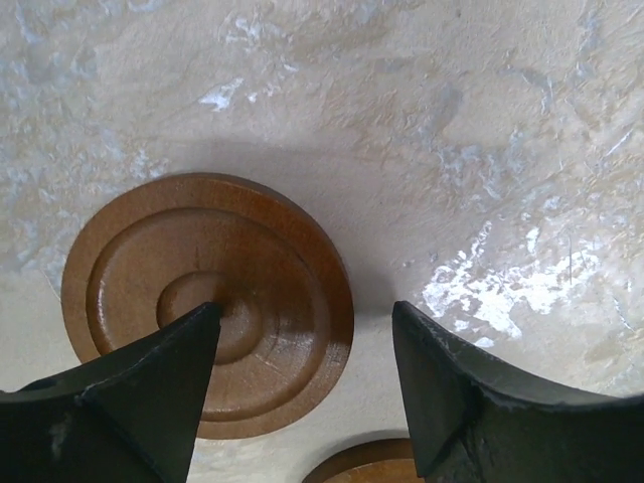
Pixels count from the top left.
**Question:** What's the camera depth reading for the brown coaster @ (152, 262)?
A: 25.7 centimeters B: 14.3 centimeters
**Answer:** B

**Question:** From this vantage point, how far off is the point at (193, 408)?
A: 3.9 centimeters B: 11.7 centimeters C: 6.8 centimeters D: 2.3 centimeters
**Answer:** B

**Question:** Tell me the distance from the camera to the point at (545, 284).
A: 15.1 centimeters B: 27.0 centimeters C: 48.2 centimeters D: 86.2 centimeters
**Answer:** A

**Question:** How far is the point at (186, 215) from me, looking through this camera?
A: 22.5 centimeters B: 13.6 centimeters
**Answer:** B

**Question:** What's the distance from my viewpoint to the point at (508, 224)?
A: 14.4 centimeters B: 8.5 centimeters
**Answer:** A

